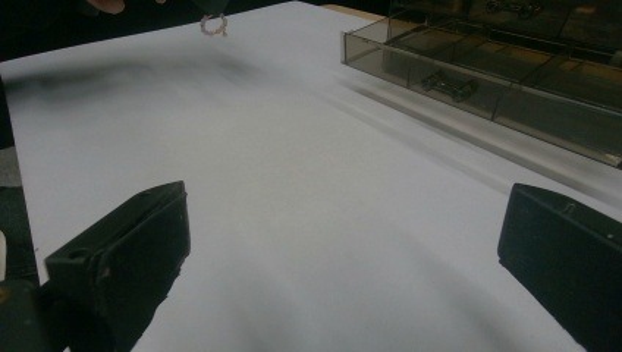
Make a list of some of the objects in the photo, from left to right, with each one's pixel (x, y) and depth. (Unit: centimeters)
- small metal hardware piece: [459, 91]; 22.7 cm
- clear plastic drawer organizer: [546, 71]; 25.4 cm

